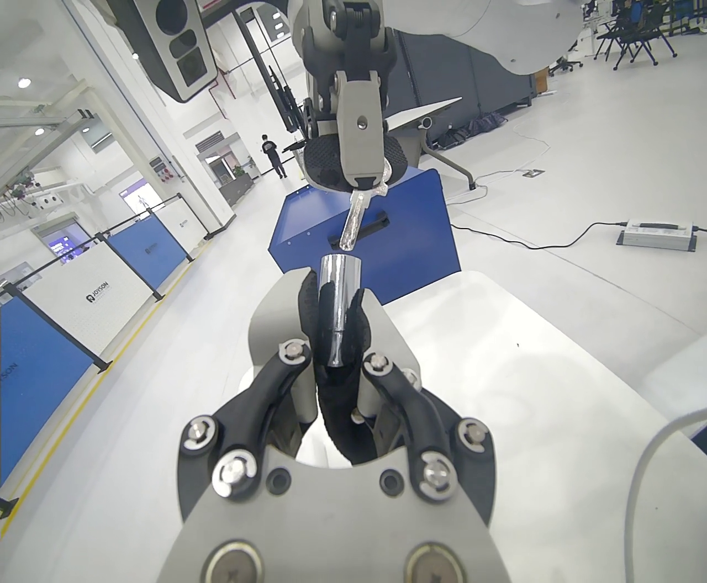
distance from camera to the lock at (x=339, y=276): 116 millimeters
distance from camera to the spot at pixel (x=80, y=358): 2573 millimeters
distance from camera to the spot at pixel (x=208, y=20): 151 millimeters
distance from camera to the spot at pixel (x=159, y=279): 4085 millimeters
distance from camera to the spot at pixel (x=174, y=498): 1142 millimeters
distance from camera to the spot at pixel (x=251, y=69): 5739 millimeters
